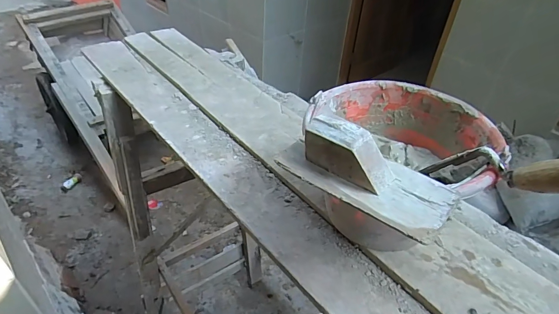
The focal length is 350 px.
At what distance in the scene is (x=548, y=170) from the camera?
32.8 cm

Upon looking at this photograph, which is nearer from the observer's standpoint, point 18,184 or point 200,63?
point 200,63

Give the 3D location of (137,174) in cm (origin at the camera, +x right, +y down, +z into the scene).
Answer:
(-41.4, 5.2, 102.5)

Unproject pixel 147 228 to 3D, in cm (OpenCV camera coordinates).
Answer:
(-43.3, 23.3, 115.3)

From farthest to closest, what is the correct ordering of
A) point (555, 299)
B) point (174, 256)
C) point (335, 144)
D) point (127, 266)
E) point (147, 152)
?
point (127, 266), point (174, 256), point (147, 152), point (555, 299), point (335, 144)

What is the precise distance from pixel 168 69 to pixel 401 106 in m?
0.61

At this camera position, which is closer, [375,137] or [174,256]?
[375,137]

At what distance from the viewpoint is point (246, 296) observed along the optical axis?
71.50 inches

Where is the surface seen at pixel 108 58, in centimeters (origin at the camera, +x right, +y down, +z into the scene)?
(-47.0, -27.2, 96.8)

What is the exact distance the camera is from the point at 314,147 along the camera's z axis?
1.216 ft

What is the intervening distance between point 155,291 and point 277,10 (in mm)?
1863

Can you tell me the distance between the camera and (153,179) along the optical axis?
1.15 m

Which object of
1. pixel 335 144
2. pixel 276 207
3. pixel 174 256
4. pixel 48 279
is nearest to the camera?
pixel 335 144

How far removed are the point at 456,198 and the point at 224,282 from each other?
1721 mm

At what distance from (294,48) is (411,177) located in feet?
8.01

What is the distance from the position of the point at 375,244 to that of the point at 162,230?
188.5 cm

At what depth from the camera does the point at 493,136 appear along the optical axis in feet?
1.43

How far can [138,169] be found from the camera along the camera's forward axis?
1.02 m

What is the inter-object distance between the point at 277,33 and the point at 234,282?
166.8cm

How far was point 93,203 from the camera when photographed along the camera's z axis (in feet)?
7.38

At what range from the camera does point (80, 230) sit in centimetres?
208.5

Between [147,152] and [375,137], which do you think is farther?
[147,152]

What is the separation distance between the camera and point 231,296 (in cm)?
181.1
